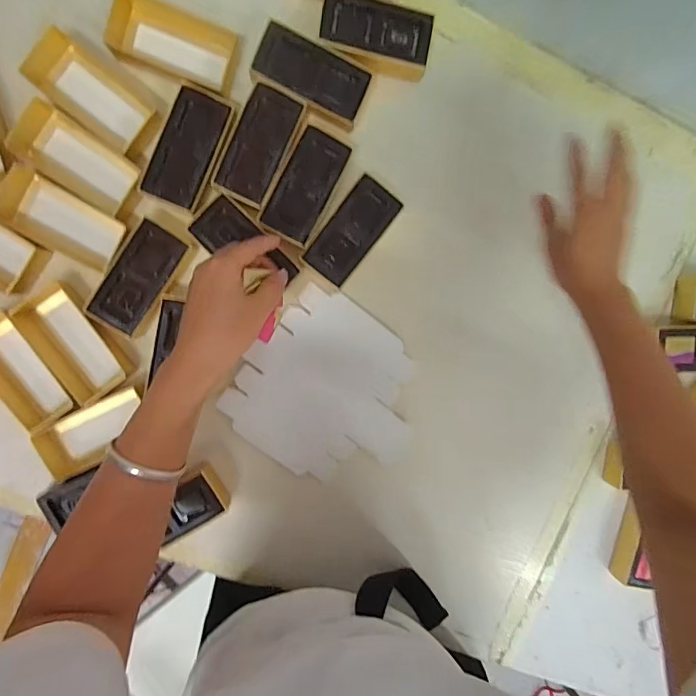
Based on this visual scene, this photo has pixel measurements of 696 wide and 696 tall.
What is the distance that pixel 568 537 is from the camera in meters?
0.55

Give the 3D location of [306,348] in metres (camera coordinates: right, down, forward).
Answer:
(-0.047, 0.000, 0.478)

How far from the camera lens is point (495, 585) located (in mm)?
540

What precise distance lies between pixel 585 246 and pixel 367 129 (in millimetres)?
258

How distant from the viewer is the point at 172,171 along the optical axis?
16.74 inches

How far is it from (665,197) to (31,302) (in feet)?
2.37

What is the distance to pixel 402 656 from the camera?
33.3cm

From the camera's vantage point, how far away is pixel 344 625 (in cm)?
38.6

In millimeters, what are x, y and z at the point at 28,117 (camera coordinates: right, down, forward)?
(-308, -222, 410)

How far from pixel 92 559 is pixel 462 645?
0.46 metres

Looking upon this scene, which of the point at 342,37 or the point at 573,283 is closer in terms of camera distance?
the point at 573,283

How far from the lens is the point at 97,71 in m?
0.43

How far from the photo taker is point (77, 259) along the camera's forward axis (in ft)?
1.42

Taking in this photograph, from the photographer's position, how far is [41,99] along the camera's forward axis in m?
0.41

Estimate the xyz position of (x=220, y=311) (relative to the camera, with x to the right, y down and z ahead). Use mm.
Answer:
(-95, -27, 319)

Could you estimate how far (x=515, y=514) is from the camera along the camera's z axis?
1.734 feet

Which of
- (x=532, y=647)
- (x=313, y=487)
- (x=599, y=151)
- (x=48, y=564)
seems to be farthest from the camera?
(x=532, y=647)

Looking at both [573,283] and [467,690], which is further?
[573,283]

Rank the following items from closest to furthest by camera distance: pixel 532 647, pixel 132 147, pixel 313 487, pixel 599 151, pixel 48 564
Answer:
1. pixel 48 564
2. pixel 599 151
3. pixel 132 147
4. pixel 313 487
5. pixel 532 647

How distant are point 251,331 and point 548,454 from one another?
1.310 feet

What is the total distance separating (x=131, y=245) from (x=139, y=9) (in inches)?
9.08

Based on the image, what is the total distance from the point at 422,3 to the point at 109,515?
1.868 ft

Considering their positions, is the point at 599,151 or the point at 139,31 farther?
the point at 139,31
